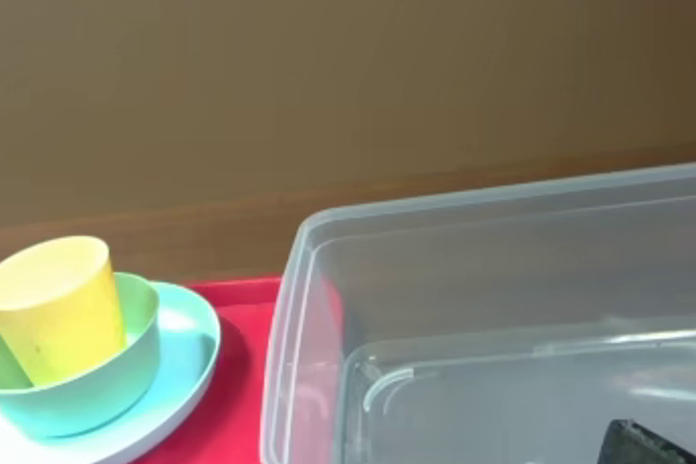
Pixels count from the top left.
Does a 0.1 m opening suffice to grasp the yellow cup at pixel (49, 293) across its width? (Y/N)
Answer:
Y.
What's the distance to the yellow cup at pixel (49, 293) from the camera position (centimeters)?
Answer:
35.3 cm.
